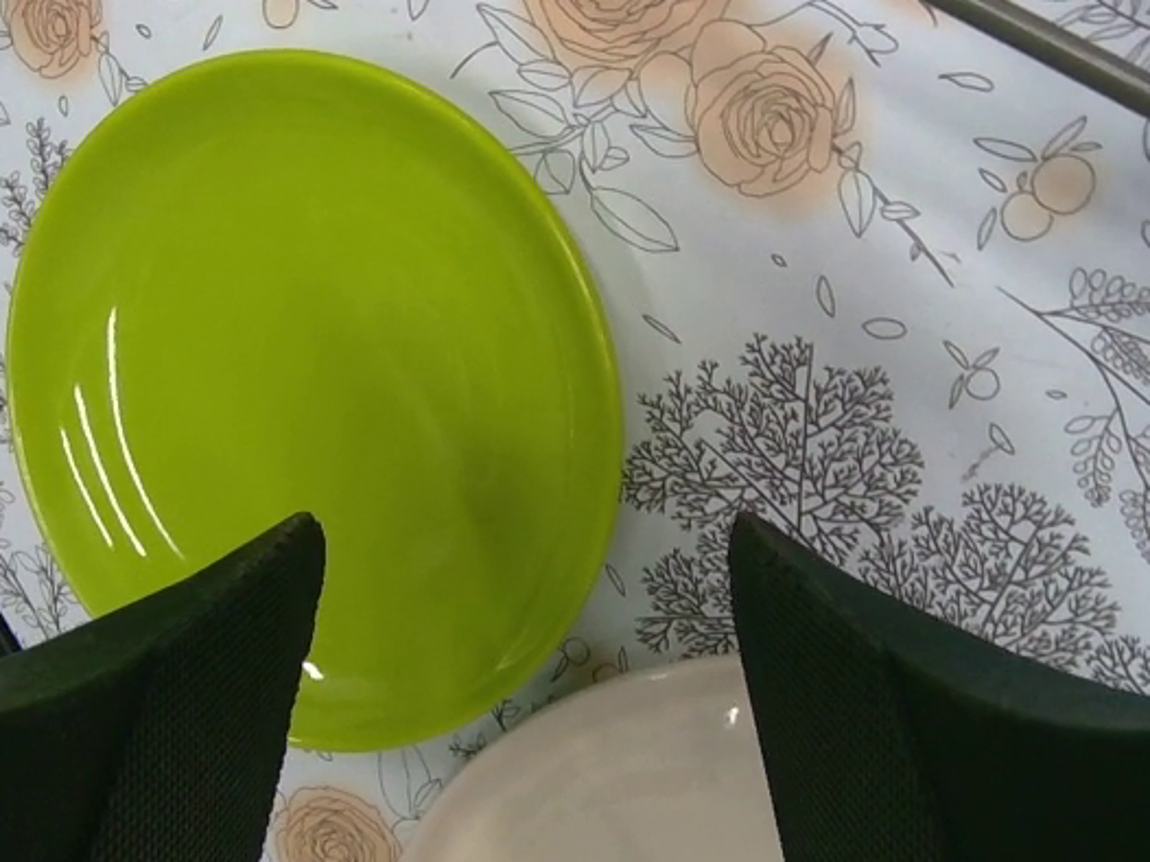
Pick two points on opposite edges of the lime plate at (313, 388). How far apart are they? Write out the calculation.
True span ≈ 14.8 cm
Edge pixels: (40, 210), (600, 572)
Span in pixels = √((600 - 40)² + (572 - 210)²) = 667 px
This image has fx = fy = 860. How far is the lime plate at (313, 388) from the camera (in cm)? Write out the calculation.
Depth = focal length · true span / span in pixels = 860 · 14.8 / 667 = 19.1 cm
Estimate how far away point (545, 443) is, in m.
0.18
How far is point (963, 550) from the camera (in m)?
0.16
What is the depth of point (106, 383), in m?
0.21
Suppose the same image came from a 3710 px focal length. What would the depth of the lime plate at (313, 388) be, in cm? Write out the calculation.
Depth = focal length · true span / span in pixels = 3710 · 14.8 / 667 = 82.3 cm
